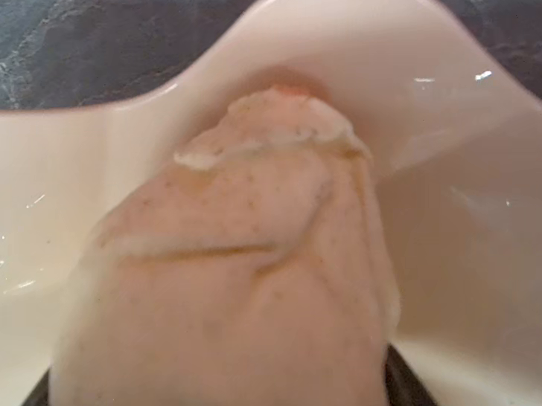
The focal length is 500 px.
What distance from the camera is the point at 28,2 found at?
0.16m

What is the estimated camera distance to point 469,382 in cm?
14.2

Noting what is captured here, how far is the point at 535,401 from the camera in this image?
14.1 centimetres

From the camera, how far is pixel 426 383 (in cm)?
14.1

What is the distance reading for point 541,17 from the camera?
0.14 metres

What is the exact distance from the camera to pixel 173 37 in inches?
6.03

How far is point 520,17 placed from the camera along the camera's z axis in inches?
5.64

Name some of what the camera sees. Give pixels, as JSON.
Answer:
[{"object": "cream fruit", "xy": [231, 279]}]

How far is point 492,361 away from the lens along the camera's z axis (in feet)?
0.46
